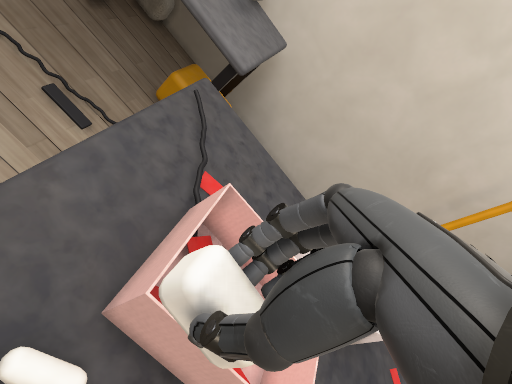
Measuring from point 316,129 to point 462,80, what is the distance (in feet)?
2.87

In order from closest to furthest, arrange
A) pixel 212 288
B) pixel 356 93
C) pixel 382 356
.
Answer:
1. pixel 212 288
2. pixel 382 356
3. pixel 356 93

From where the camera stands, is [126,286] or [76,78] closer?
[126,286]

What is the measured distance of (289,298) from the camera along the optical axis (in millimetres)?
83

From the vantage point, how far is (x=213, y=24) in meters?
1.17

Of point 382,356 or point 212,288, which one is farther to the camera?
point 382,356

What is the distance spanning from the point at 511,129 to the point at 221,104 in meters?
1.83

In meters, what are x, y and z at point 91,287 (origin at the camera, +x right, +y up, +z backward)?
(-0.222, -0.129, -0.406)

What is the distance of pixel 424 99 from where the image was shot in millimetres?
1812

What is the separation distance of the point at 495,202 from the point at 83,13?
2732mm

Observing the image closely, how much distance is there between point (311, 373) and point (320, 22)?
1849 millimetres

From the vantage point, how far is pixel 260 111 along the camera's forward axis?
2.20 metres

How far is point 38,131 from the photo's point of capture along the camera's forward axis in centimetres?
116.3

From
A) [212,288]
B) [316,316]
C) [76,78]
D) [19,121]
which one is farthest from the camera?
[76,78]

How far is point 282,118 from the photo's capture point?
2170 millimetres

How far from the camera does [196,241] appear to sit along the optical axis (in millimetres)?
542

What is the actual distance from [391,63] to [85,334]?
1.96 meters

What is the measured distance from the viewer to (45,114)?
3.973 feet

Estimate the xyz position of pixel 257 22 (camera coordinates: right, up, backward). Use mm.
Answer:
(8, 859, -1525)

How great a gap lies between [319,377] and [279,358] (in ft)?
2.22

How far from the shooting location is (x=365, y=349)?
0.83 meters

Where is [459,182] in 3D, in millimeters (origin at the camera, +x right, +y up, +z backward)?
(1358, 63, -2008)
